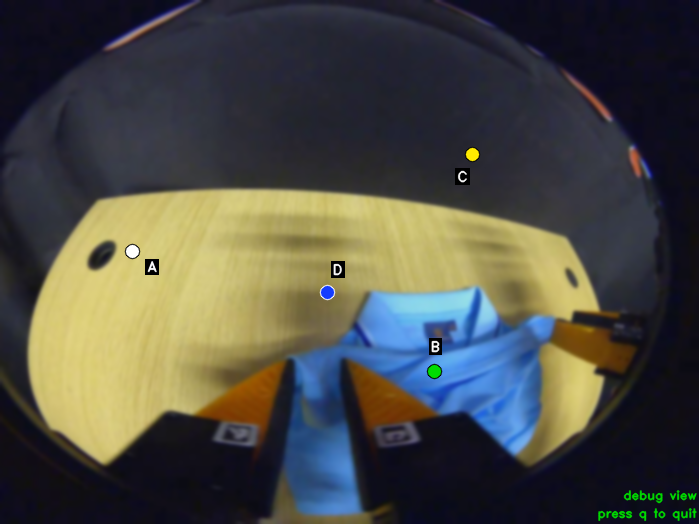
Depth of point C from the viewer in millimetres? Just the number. 283
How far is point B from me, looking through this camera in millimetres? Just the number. 192
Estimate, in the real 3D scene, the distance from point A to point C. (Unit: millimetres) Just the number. 543
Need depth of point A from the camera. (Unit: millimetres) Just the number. 235
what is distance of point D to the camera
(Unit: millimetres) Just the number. 262
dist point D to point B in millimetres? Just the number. 152
